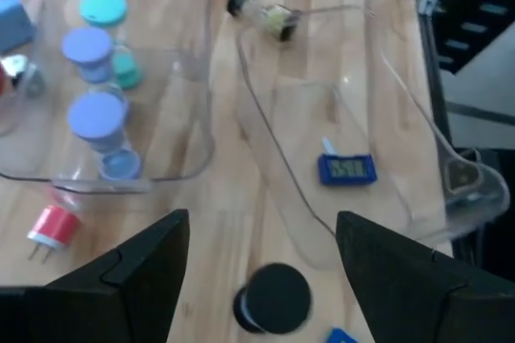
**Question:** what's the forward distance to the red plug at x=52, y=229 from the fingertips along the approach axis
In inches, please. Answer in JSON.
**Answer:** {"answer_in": 5.9}

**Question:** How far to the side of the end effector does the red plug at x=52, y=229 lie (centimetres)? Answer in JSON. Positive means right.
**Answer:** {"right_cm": -17.6}

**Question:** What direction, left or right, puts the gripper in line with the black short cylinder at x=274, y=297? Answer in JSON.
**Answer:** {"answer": "right"}

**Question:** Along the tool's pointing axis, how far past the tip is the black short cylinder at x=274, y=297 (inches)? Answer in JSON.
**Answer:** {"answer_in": 2.8}

